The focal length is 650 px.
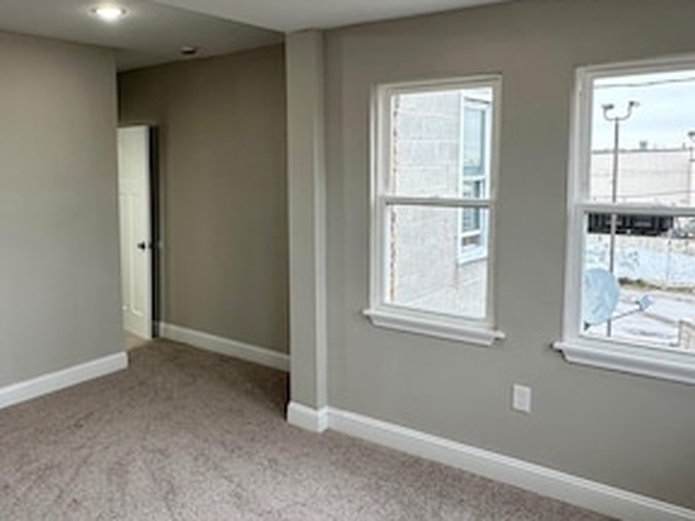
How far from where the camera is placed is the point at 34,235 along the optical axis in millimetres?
4111

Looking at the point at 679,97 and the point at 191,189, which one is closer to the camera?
the point at 679,97

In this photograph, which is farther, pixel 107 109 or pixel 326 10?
pixel 107 109

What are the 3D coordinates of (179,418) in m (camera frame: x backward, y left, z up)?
(-4.04, 1.08, -0.99)

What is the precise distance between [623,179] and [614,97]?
1.20 feet

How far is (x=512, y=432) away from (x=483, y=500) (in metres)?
0.37

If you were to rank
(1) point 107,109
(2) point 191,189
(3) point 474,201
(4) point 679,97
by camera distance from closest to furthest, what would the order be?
(4) point 679,97 < (3) point 474,201 < (1) point 107,109 < (2) point 191,189

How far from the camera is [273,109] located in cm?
481

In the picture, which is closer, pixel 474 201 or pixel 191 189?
pixel 474 201

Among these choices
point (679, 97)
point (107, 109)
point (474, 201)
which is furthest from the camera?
point (107, 109)

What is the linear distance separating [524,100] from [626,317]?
1.08 m

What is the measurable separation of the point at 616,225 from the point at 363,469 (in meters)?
1.72

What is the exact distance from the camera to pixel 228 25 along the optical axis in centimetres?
391

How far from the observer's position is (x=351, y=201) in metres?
3.81

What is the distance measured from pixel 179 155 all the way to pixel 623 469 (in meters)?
3.87

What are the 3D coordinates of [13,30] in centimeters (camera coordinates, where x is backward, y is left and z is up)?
(-373, 213, 147)

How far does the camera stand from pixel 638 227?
10.2 feet

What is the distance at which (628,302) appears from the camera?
317 centimetres

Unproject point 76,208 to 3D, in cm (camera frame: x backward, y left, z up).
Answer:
(-437, 196, 38)

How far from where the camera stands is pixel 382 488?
3370mm

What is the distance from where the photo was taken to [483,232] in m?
3.50

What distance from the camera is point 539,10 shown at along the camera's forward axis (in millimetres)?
3107

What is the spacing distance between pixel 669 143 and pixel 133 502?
2.87 meters
